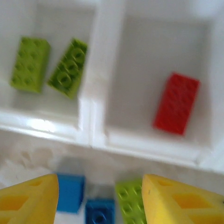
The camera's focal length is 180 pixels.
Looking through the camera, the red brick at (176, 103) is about 8.0 inches away.
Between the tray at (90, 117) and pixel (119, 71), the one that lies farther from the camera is pixel (119, 71).
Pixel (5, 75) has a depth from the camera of 7.8 inches.
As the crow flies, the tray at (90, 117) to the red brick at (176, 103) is 3.9 inches.
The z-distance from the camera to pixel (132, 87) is 8.8 inches.
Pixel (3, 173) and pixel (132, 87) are 7.5 inches apart.
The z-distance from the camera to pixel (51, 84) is 8.0 inches.
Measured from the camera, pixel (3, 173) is 8.5 inches away.
